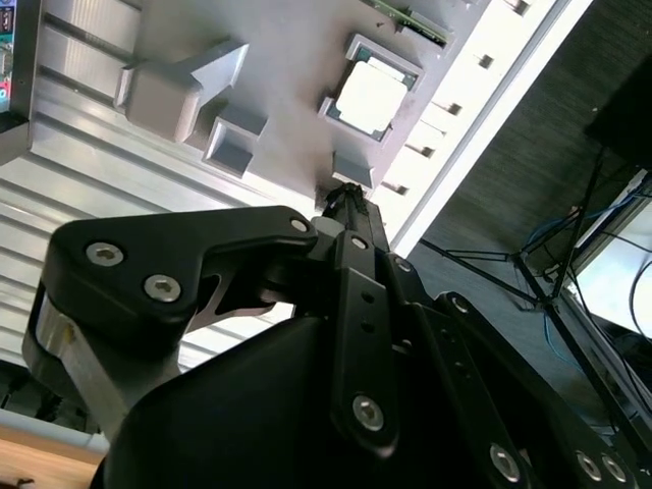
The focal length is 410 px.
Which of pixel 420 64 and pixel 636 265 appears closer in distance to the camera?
pixel 420 64

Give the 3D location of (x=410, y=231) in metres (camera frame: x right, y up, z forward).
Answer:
(0.080, 0.009, 0.379)

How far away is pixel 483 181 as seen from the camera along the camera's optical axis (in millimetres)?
1243

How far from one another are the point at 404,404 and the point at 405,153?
285mm

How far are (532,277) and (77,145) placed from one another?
1.15 meters

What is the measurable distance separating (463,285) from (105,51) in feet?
4.49

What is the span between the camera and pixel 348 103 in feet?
0.98

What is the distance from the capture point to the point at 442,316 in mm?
103

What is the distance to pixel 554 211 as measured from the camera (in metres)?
1.29

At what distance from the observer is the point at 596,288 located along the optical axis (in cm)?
128.1

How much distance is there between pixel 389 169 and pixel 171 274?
11.41 inches

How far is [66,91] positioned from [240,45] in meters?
0.15

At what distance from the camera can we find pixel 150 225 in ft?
0.29

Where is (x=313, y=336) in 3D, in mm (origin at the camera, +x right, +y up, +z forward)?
(-2, -20, 86)

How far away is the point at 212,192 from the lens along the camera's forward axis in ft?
1.20

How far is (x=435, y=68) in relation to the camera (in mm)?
298

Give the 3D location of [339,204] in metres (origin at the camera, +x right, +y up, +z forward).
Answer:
(0.006, 0.015, 0.167)

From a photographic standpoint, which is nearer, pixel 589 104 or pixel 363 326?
pixel 363 326

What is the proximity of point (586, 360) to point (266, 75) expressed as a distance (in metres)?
0.94

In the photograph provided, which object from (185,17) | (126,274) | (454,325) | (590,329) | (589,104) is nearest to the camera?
(126,274)

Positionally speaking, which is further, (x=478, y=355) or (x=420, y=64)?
(x=420, y=64)

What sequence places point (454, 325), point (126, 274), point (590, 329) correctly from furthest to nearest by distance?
point (590, 329) > point (454, 325) > point (126, 274)

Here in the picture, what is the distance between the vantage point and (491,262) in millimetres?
1318
